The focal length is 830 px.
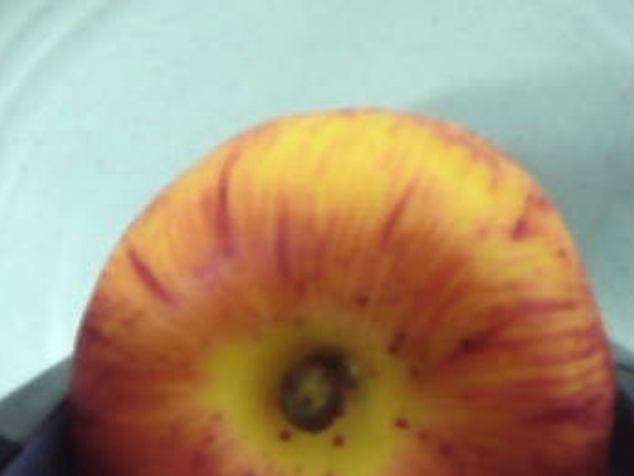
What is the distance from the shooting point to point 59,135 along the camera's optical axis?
16.5 cm

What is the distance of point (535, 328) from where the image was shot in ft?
0.29

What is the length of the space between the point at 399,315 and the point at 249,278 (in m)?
0.02

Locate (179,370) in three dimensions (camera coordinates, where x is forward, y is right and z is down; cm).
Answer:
(9.2, -1.5, 1.4)

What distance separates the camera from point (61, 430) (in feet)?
0.34

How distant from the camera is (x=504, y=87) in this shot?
16.1cm

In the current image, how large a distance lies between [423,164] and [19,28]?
0.11 m

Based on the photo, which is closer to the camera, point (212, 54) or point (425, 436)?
point (425, 436)

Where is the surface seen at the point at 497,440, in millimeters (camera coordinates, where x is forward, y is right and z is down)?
(90, 19, 22)

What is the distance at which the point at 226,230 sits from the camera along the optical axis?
9.2cm

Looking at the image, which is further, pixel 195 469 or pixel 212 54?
pixel 212 54

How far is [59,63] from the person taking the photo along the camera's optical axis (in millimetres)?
166

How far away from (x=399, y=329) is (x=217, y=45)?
9.4 cm

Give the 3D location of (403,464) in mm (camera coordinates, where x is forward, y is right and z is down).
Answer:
(91, 9, 24)

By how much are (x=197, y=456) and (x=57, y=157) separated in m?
0.09

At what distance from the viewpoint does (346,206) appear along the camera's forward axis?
0.09 meters

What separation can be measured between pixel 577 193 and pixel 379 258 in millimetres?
83

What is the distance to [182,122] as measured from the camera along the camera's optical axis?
0.16 metres

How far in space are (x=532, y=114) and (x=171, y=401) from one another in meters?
0.10

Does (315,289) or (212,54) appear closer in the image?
(315,289)

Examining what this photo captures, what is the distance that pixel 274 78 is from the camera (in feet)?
0.54
